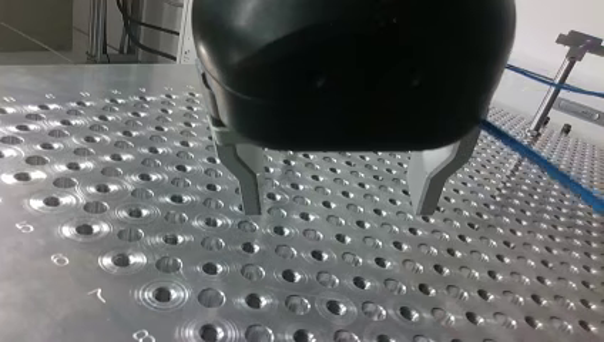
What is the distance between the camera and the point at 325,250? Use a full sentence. From the lens, the point at 325,250 is about 17.7 centimeters away.
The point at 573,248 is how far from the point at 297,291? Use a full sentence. Taking depth into account, the point at 297,291 and the point at 573,248 are 18.4 centimeters apart.
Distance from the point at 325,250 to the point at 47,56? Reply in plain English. Straight-line distance, the point at 47,56 to the point at 325,250: 258.6 centimeters.
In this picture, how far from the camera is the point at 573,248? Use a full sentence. In camera coordinates, the point at 573,248 has a depth of 24.8 centimeters.
